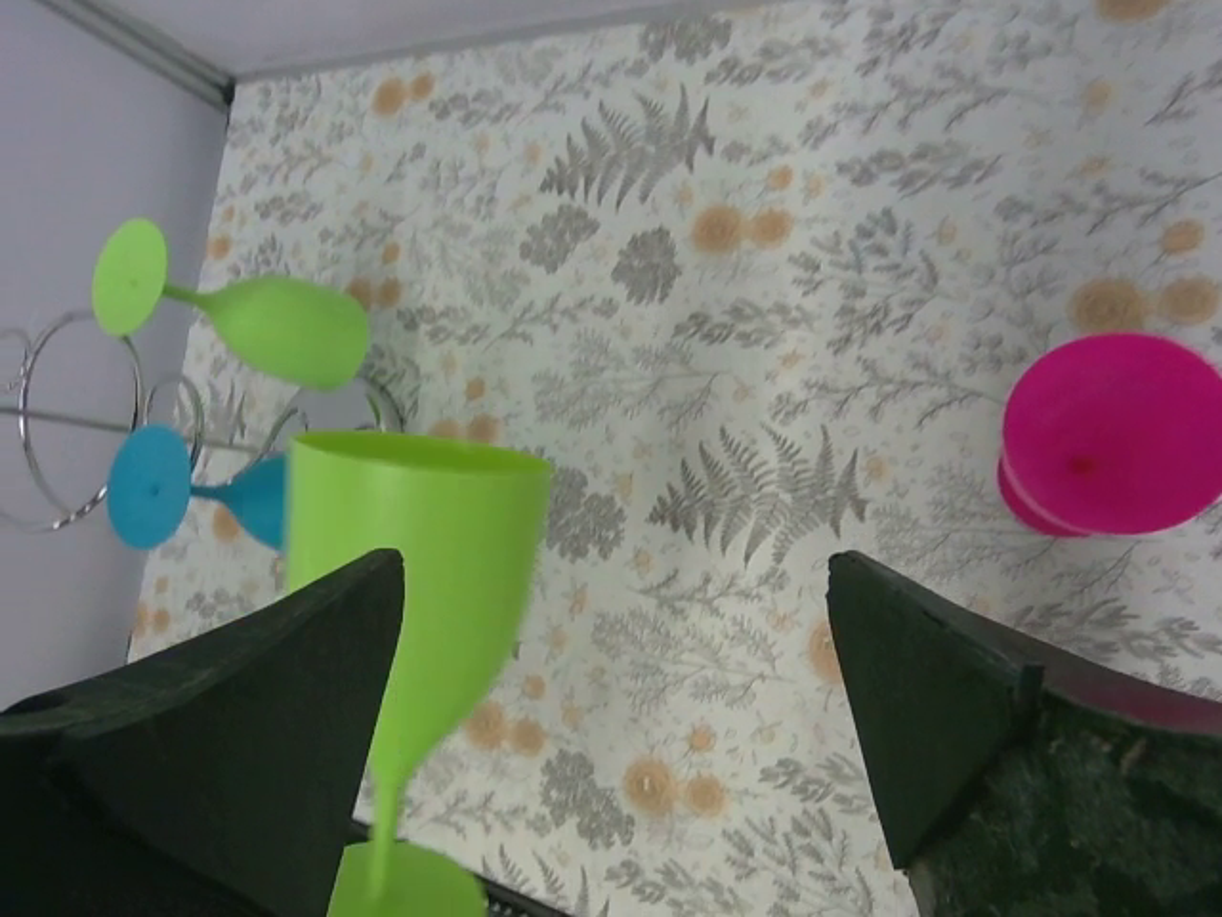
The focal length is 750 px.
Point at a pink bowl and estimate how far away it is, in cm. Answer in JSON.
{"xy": [1114, 419], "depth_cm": 30.3}
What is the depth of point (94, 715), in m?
0.07
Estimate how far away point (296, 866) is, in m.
0.10
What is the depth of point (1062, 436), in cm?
30.9
